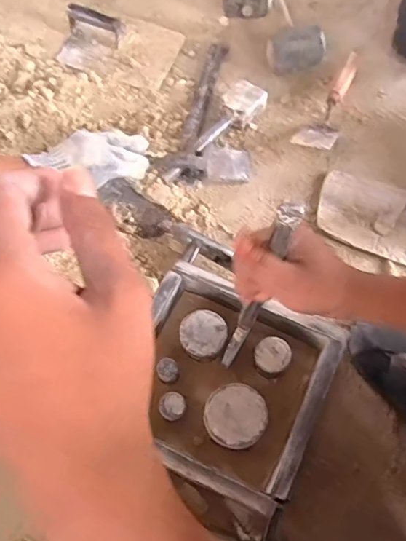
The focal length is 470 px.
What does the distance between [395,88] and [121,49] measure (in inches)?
20.45

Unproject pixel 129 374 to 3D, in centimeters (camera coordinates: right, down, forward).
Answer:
(-2.8, 4.1, 17.8)

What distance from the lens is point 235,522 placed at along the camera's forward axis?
596mm

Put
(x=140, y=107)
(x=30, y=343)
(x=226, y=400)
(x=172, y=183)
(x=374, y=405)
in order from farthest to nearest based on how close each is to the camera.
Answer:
(x=140, y=107) > (x=172, y=183) > (x=374, y=405) > (x=226, y=400) > (x=30, y=343)

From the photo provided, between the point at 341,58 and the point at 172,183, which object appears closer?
the point at 172,183

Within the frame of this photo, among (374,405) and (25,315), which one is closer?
(25,315)

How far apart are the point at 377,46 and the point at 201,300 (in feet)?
2.17

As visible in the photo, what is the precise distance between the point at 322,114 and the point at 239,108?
0.523ft

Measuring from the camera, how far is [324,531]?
0.61m

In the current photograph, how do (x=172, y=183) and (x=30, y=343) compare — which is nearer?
(x=30, y=343)

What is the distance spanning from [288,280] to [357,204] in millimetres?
470

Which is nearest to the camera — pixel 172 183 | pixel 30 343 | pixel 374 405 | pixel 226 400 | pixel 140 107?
pixel 30 343

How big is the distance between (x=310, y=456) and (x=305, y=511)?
0.236 feet

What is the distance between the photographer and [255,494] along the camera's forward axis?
506 mm

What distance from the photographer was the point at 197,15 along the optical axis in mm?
984

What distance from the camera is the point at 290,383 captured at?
0.61 m

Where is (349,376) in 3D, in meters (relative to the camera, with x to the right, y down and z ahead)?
(0.215, 0.158, 0.679)

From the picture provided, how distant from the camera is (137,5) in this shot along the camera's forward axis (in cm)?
97.6

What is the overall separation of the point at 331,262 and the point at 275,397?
0.26 m

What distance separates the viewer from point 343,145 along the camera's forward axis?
33.93 inches

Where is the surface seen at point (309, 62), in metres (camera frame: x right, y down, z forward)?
(0.199, -0.383, 0.921)

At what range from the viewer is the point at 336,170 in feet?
2.66

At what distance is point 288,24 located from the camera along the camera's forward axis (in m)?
0.96
